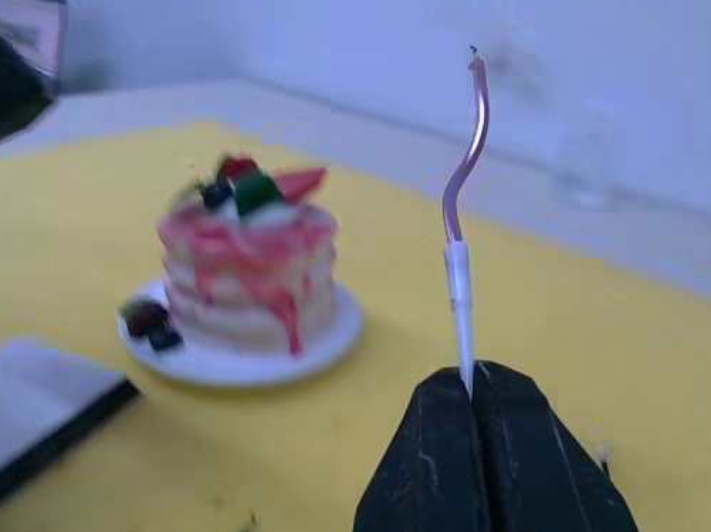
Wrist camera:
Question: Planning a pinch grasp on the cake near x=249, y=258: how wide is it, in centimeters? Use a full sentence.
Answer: The span of the cake near x=249, y=258 from edge to edge is 7.8 cm.

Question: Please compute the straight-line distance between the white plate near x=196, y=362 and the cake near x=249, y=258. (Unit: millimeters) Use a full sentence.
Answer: Between the white plate near x=196, y=362 and the cake near x=249, y=258, the distance is 53 mm.

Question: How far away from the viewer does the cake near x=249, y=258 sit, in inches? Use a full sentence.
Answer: The depth of the cake near x=249, y=258 is 9.6 in.

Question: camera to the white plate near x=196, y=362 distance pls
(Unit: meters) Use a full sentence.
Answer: Measured from the camera, the white plate near x=196, y=362 is 0.247 m away.

